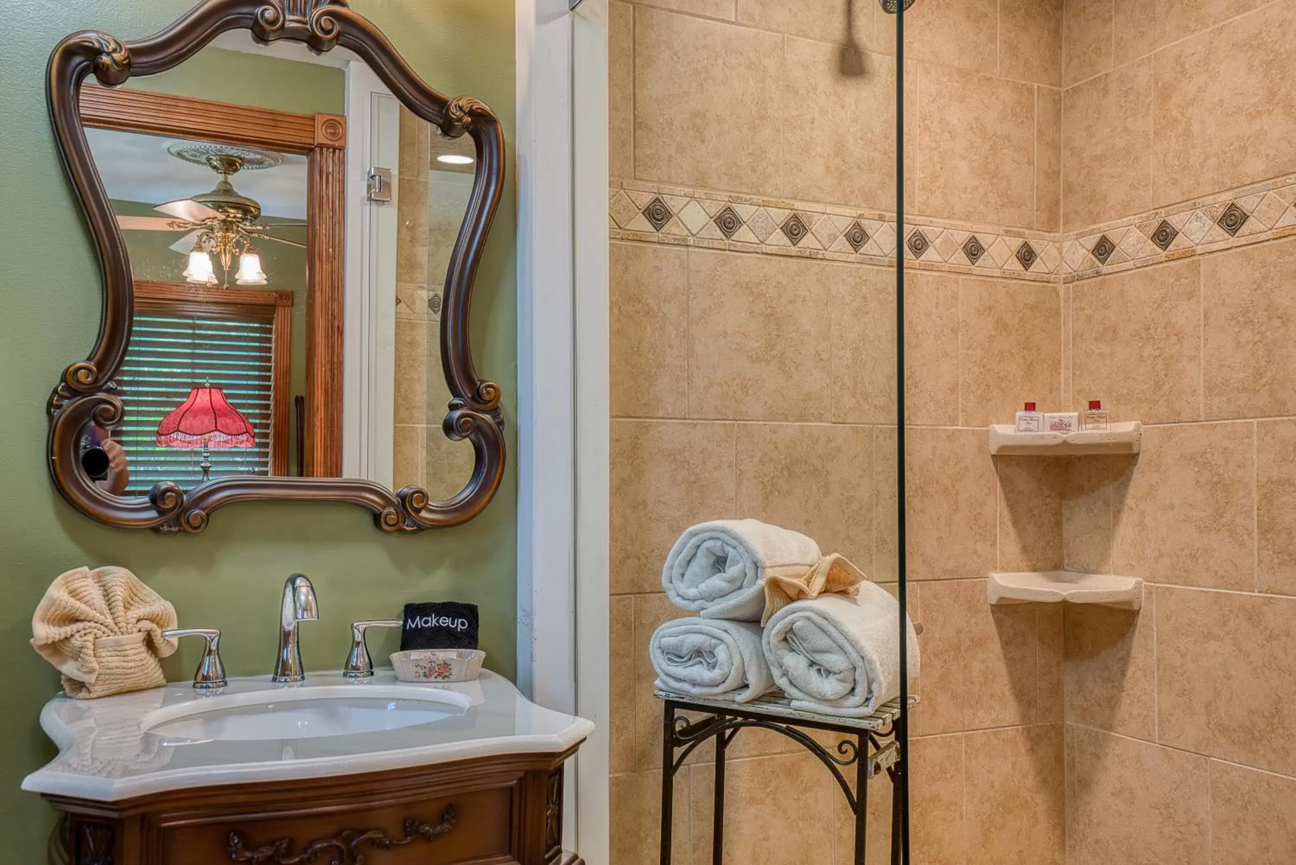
| depth of the black makeup towel at (439, 625) | 8.1 feet |
| real distance the beige folded towel on vanity at (103, 632) to the black makeup towel at (439, 625) | 1.7 feet |
| the spot at (765, 741) to the floral soap dish at (438, 664) straight line | 1.9 feet |
| the spot at (120, 567) ↔ the spot at (64, 459) distance | 0.6 feet |
| the floral soap dish observed depth | 8.0 feet |
| the spot at (120, 567) vs the spot at (1286, 263) nearer camera | the spot at (120, 567) |
| the spot at (64, 459) distance from viewpoint | 7.6 feet |
